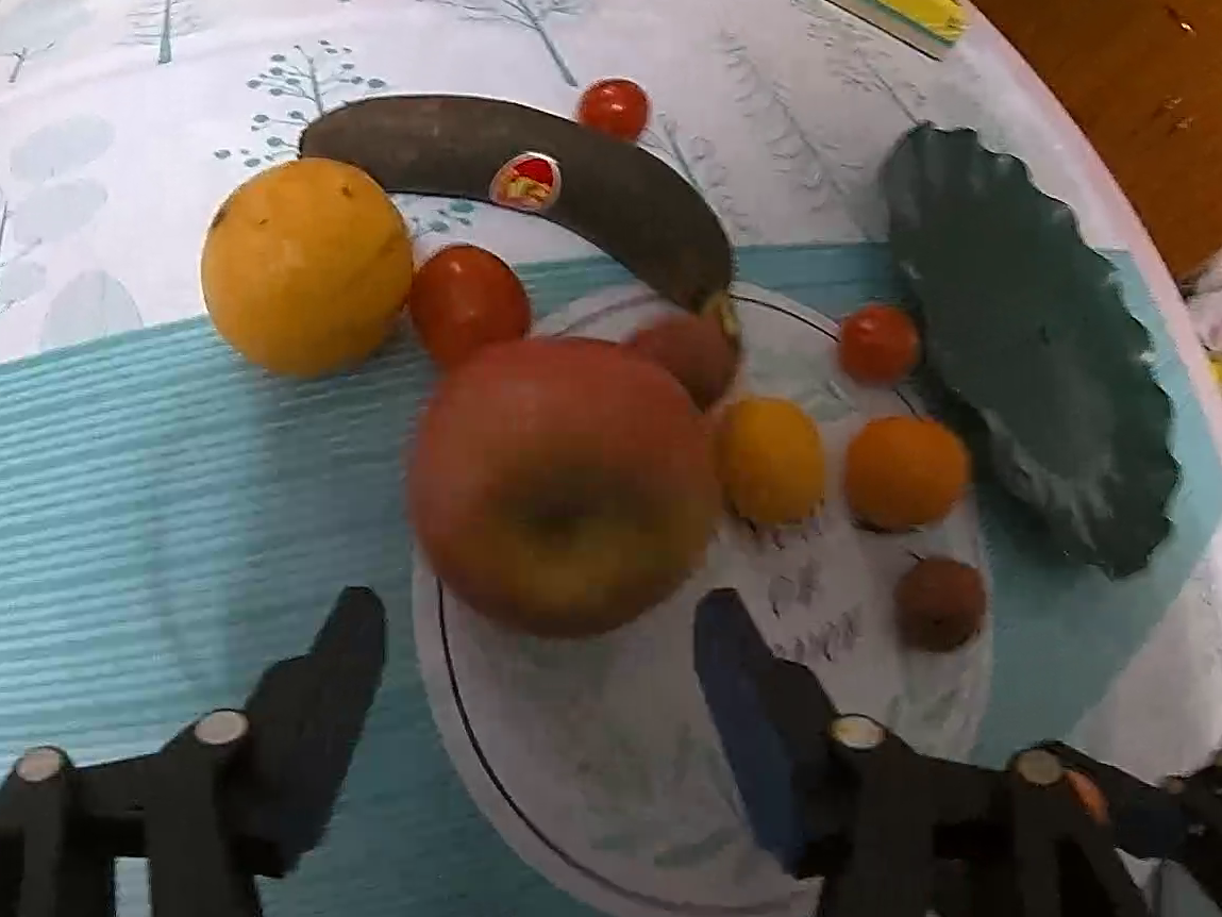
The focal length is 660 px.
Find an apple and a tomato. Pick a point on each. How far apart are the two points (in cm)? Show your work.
Apple: at (562, 482), depth ≈ 11.7 cm
Tomato: at (467, 295), depth ≈ 16.0 cm
Difference in the image plane ≈ 4.9 cm
Depth difference = 16.0 - 11.7 = 4.3 cm
Distance = √(difference in the image plane² + depth difference²) = √(4.9² + 4.3²) = 6.5 cm
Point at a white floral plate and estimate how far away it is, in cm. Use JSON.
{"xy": [585, 751], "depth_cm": 15.1}
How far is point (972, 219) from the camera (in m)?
0.272
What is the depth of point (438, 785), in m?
0.140
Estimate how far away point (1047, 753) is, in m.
0.060
